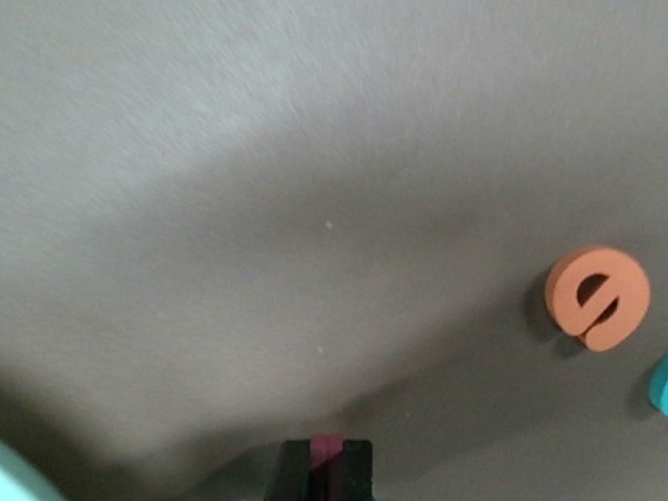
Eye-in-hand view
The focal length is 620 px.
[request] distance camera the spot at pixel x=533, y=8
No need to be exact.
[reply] Approx. 0.15 m
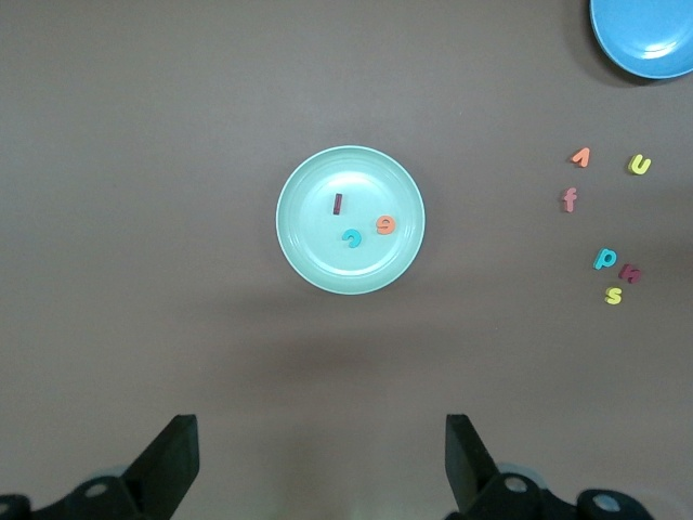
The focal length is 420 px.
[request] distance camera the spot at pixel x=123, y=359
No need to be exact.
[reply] Approx. 0.61 m
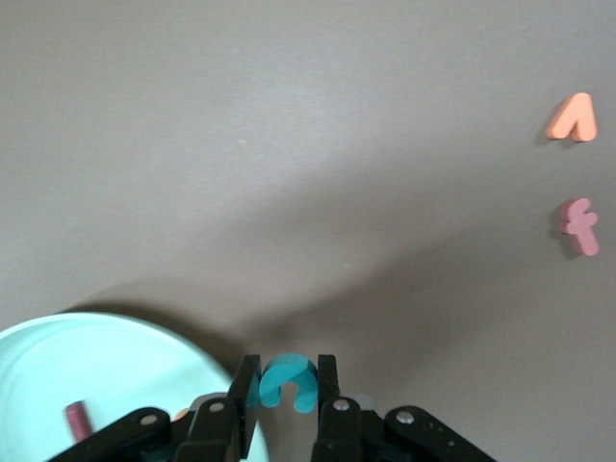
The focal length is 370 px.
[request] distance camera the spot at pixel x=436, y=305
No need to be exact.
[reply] Approx. 0.22 m
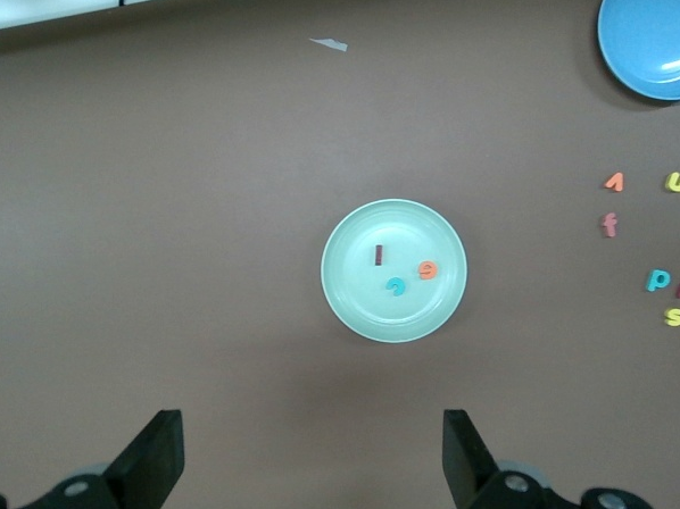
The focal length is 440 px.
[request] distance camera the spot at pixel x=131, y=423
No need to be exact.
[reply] Approx. 0.66 m
